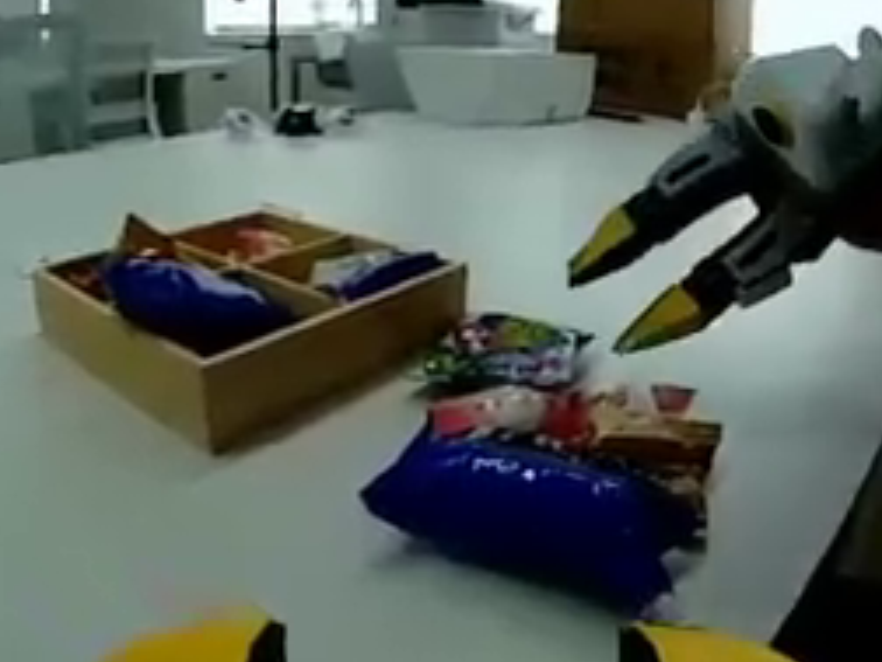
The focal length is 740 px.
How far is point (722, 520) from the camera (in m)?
0.290
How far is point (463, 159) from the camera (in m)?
1.042
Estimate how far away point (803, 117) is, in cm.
29.6
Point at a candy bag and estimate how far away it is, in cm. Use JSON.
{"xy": [505, 362], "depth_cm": 38.3}
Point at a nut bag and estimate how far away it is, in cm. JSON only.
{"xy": [666, 450], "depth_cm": 31.6}
